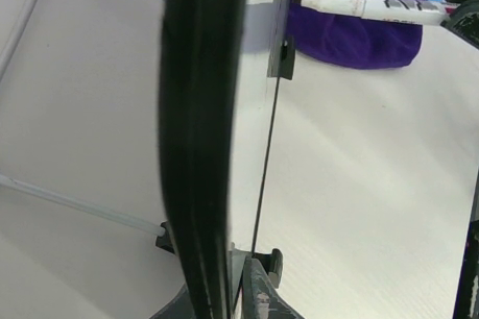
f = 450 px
(1) I need to know whether the marker located at (420,13) is less than 30 cm from the hand's fingertips. True or false?
Solution: True.
(2) How far is it, along the gripper's heading, from the fingertips to the purple cloth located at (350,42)?
Solution: 28.7 cm.
